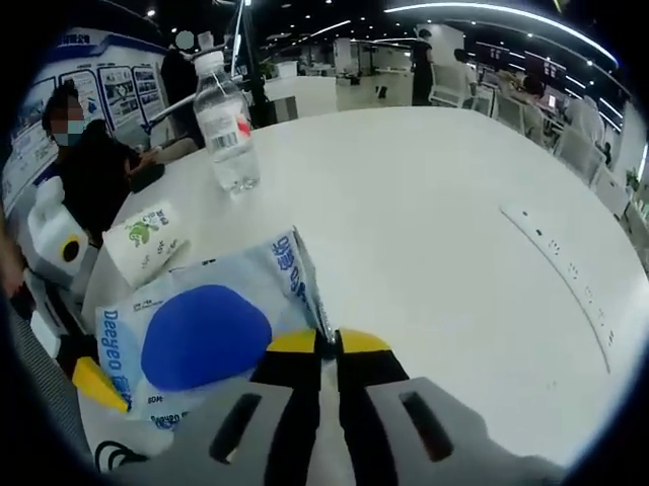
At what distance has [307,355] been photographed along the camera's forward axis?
89 millimetres

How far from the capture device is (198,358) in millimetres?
105

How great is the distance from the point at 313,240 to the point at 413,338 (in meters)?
0.11

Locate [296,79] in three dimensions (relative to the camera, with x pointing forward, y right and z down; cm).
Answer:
(171.0, -31.8, -161.5)

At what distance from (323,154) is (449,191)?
0.19m

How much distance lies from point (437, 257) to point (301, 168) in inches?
8.09

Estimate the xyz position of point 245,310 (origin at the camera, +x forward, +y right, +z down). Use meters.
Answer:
(0.130, -0.055, 0.048)

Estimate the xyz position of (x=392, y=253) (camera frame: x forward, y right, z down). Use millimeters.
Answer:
(169, 53, 12)

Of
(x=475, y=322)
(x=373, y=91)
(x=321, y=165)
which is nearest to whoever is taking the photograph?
(x=475, y=322)

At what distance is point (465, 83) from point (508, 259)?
2.86 metres

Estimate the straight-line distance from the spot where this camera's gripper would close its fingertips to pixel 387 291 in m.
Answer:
0.04

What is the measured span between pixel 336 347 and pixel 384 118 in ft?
1.60

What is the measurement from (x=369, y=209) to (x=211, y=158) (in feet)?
0.61

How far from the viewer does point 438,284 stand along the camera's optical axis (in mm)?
145

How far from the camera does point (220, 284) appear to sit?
150mm

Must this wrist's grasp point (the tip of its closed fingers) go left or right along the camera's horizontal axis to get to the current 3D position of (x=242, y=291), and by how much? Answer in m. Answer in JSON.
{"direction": "left", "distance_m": 0.074}

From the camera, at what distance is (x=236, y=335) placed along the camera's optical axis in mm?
118

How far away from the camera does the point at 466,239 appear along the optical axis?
17.2 centimetres

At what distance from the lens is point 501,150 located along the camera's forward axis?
1.079 feet

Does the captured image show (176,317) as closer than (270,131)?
Yes

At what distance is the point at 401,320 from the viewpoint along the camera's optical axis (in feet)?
0.43

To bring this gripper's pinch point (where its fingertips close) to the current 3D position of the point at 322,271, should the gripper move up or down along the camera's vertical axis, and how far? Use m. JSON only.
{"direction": "up", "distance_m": 0.030}

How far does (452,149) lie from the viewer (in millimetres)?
311

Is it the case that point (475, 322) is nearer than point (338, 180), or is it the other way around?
point (475, 322)

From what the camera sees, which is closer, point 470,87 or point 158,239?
point 158,239

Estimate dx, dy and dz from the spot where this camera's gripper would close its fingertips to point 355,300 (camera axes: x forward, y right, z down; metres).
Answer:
(0.016, 0.008, -0.013)

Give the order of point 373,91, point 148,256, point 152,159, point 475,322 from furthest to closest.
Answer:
point 373,91 > point 152,159 > point 148,256 > point 475,322
